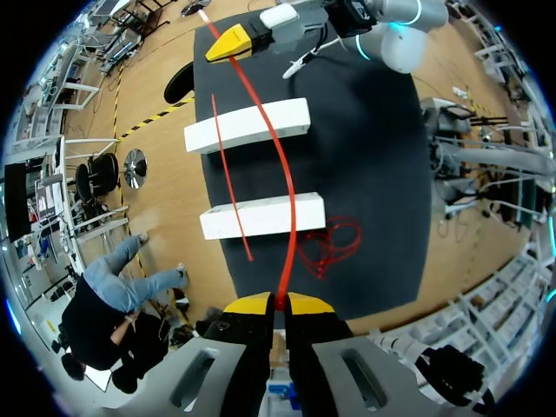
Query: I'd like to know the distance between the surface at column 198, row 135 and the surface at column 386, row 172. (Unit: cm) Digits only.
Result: 49.2
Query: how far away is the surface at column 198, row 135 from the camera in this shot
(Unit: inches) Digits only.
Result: 13.8
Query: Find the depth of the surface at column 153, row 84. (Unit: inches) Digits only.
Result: 42.1
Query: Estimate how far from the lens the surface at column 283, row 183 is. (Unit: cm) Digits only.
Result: 47.9
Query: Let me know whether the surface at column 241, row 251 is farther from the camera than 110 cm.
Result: no
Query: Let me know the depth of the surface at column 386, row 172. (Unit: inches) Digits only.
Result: 17.8
